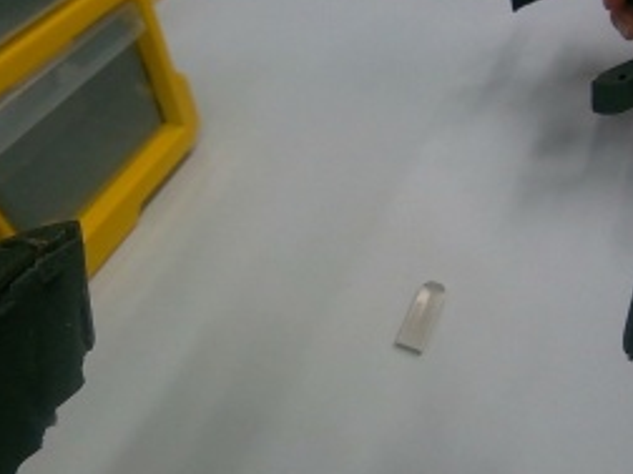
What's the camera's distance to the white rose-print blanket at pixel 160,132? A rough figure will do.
White rose-print blanket not found
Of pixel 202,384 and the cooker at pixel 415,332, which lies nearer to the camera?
Not found
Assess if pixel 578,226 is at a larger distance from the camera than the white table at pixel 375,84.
No
